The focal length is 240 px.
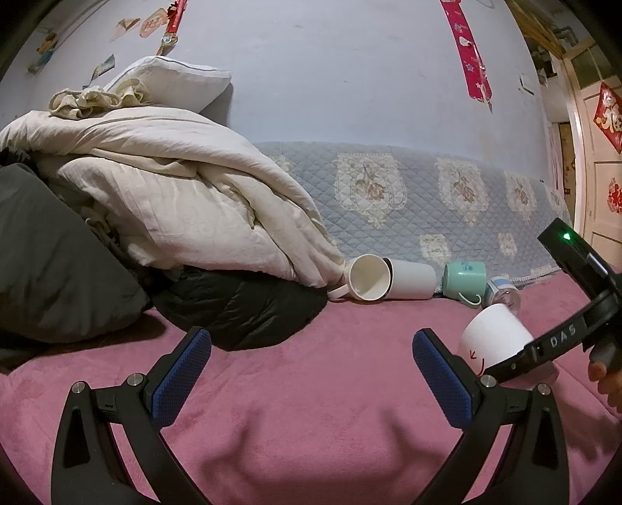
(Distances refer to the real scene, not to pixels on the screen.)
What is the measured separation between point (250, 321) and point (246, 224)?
0.117 m

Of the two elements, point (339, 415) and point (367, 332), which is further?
point (367, 332)

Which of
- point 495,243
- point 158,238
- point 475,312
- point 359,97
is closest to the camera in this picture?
point 158,238

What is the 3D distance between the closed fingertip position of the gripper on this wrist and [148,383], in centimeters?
8.9

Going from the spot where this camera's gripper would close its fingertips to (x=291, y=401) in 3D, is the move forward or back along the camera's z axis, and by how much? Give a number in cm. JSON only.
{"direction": "forward", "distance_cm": 5.6}

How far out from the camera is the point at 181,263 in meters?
0.248

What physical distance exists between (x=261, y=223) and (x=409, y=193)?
0.421 meters

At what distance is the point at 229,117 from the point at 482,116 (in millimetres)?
884

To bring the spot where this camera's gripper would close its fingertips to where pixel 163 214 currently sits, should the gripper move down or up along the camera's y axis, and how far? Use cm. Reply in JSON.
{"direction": "up", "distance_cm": 8.4}

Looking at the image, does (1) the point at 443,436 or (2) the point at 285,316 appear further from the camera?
(2) the point at 285,316

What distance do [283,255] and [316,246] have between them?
0.208ft

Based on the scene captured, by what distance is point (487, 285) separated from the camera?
40.8 cm

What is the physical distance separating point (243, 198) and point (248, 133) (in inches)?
17.39

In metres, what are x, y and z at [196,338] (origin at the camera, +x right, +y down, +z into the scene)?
(-0.051, 0.036, 0.095)

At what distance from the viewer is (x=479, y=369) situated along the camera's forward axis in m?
0.165

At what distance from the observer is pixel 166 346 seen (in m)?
0.234

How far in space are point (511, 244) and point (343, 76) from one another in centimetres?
74.2

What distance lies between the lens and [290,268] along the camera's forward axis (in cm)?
34.1

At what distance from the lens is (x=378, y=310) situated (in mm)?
385

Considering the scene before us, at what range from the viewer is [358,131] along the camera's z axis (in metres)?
0.628

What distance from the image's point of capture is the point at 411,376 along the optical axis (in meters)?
0.218

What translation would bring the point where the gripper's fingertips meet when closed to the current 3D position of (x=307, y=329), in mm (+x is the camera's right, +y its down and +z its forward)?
(-3, 62, 192)

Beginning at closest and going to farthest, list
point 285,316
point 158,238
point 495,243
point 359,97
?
point 158,238
point 285,316
point 495,243
point 359,97

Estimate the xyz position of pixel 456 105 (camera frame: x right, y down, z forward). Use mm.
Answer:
(509, -535, 583)

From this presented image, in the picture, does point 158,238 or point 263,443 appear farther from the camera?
point 158,238

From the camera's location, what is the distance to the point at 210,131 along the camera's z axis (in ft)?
1.001

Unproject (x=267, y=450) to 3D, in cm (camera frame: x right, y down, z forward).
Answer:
(-3.1, 14.0, 13.2)
